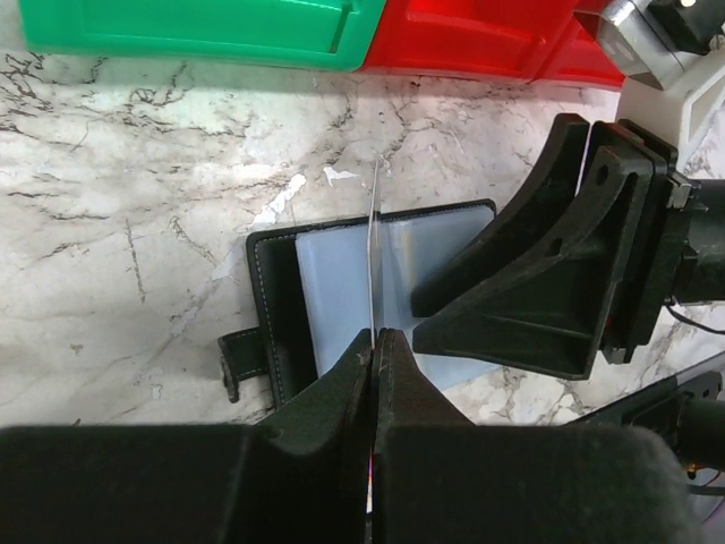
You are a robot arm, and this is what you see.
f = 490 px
<question>Please give distance of the spot at pixel (394, 212) from the card holder at pixel (331, 285).</question>
<answer>0.064 metres.</answer>
<question>what depth is the spot at pixel (163, 145) at</question>
<answer>0.201 metres.</answer>
<question>Which of the spot at pixel (650, 47) and the card holder at pixel (331, 285) is at the front, depth-wise?</question>
<answer>The spot at pixel (650, 47).</answer>
<question>I want to know how far the spot at pixel (460, 28) is from the spot at pixel (650, 47).</question>
<answer>0.090 metres.</answer>
